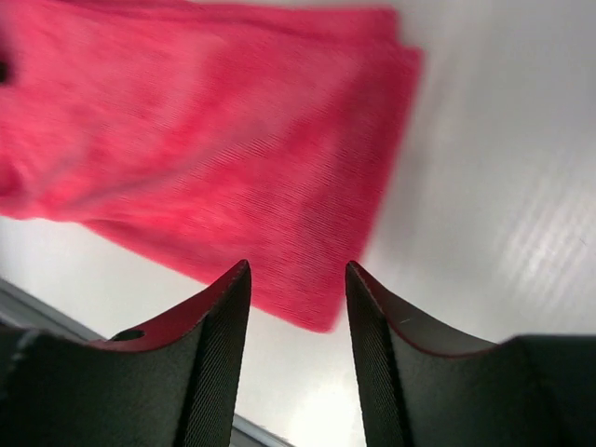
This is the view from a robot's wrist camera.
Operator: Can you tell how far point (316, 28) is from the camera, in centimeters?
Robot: 17.4 cm
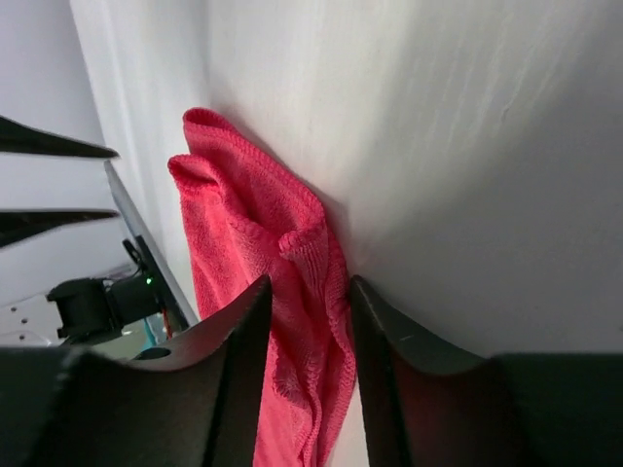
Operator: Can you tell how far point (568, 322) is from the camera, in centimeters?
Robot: 8.6 cm
